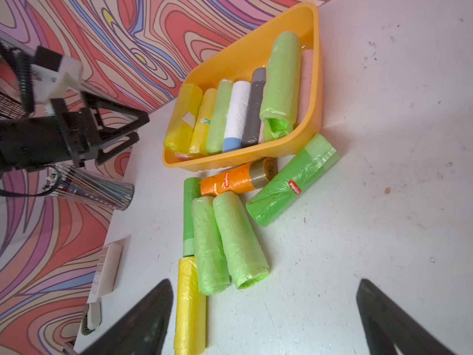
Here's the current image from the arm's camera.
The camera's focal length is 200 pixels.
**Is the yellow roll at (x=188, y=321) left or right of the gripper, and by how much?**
119 millimeters to the left to line up with the yellow roll at (x=188, y=321).

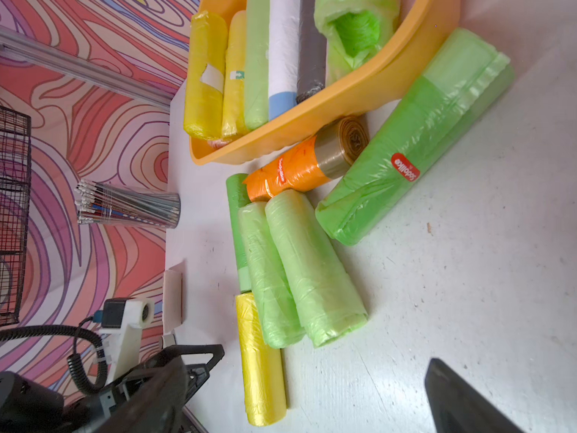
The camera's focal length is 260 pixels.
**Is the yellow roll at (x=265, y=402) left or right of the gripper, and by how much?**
44 millimeters to the left to line up with the yellow roll at (x=265, y=402).

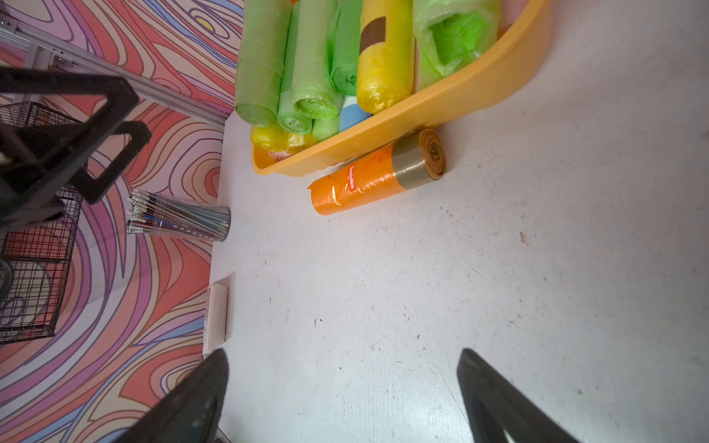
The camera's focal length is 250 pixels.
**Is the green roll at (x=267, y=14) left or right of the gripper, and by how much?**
92 millimeters to the left to line up with the green roll at (x=267, y=14).

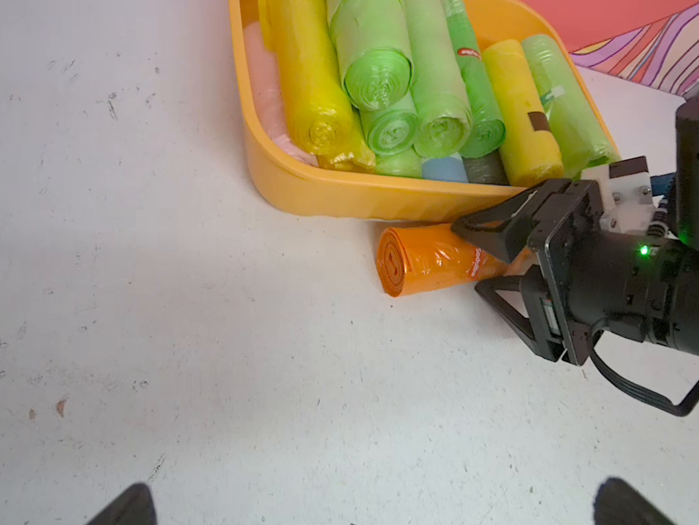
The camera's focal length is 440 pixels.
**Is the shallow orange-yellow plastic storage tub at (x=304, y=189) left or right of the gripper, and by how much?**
42 millimeters to the left to line up with the shallow orange-yellow plastic storage tub at (x=304, y=189).

